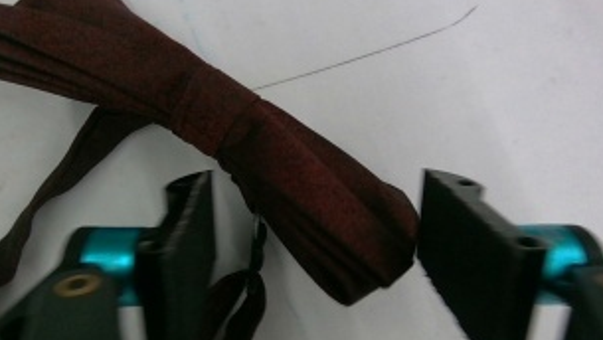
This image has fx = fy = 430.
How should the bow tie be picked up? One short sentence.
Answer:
Grip it gently around its gathered middle, keeping the loose straps from snagging.
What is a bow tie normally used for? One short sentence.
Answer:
It is worn around the neck as a dressy accessory.
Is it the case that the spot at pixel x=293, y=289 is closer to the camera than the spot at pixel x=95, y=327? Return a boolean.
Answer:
False
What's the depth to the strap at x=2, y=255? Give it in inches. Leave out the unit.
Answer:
4.3
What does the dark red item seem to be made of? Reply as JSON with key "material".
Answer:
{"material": "fabric"}
